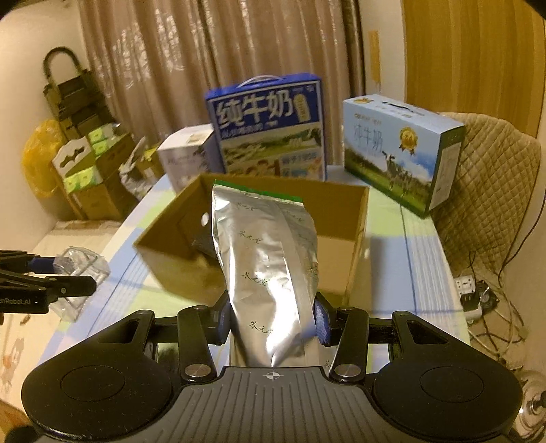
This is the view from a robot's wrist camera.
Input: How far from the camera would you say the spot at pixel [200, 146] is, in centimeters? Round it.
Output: 50 centimeters
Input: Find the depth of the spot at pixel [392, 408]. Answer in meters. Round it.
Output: 0.04 meters
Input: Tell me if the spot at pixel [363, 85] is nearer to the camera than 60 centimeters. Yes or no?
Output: no
